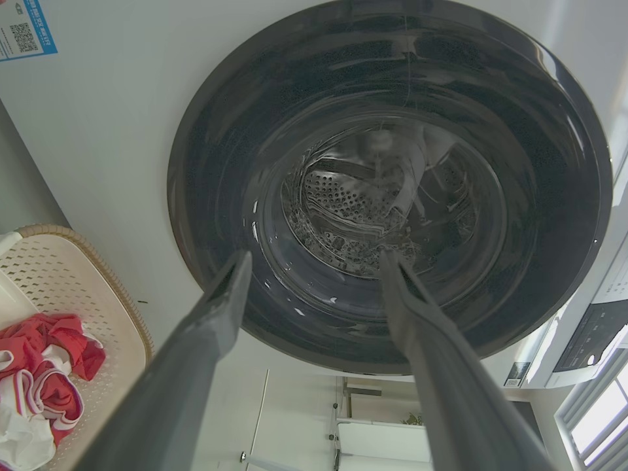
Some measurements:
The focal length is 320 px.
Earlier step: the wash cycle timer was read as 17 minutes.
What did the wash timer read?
17 minutes
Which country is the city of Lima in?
Peru
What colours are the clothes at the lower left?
Red and white
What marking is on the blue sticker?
A QR code
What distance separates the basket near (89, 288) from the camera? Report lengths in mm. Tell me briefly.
Looks like 419 mm.
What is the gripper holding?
The gripper isn't holding anything.
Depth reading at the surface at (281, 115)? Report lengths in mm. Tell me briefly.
Estimated at 317 mm.
